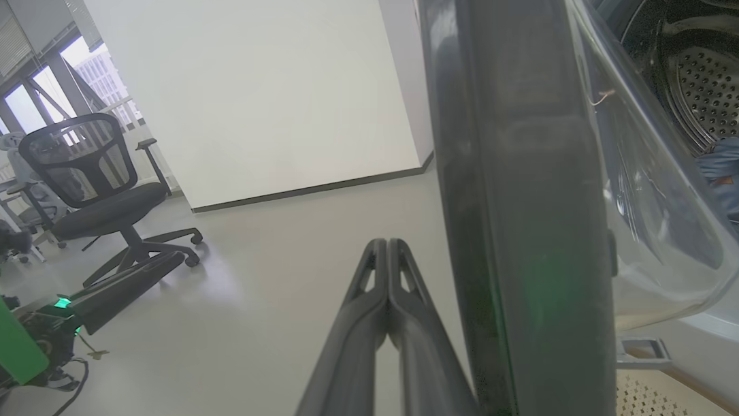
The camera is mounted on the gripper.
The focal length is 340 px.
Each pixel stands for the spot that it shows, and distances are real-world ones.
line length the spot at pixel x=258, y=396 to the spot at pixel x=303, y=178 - 1.5 m
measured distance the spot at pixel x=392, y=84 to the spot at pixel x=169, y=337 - 1.4 m
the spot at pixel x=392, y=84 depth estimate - 1.7 m
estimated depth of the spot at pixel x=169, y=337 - 1.1 m
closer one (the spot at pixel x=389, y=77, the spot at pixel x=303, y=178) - the spot at pixel x=389, y=77
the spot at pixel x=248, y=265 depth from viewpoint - 1.5 m
